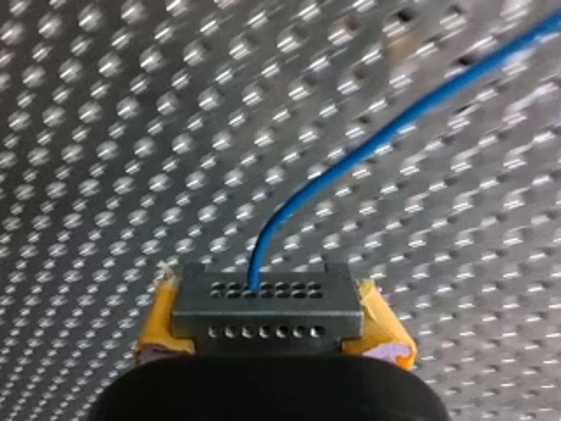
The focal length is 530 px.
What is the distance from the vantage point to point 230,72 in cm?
22.0

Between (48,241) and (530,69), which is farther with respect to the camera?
(48,241)

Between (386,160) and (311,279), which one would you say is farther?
(386,160)

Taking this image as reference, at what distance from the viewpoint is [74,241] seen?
0.293 m

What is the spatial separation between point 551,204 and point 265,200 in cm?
12.3

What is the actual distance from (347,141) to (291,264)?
77 mm

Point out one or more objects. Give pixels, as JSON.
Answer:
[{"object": "blue cable", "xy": [374, 141]}]

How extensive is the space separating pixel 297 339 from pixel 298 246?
0.154 metres

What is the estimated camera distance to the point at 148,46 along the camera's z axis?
218 millimetres

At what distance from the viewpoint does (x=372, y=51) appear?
0.204 m

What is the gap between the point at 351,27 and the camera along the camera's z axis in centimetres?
20.0

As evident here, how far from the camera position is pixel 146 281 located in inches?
11.85

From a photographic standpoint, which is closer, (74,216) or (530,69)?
(530,69)

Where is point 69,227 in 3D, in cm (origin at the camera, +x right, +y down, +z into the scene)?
(-11.7, 0.9, 28.7)

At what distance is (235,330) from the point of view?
11.2 cm

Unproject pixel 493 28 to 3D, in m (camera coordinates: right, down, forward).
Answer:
(0.075, -0.064, 0.192)

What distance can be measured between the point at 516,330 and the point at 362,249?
8.9 cm

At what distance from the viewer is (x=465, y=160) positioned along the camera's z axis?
0.222 m
